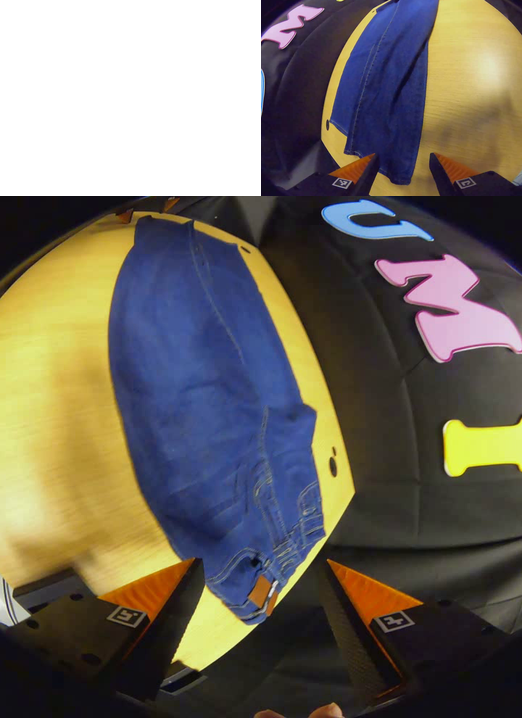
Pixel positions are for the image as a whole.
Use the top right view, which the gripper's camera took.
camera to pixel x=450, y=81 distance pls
14.2 cm

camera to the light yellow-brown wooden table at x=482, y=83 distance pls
11.0 cm

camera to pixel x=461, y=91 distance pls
12.9 cm

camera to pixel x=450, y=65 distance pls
14.6 cm

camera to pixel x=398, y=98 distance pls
19.3 cm

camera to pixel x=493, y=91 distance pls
9.8 cm

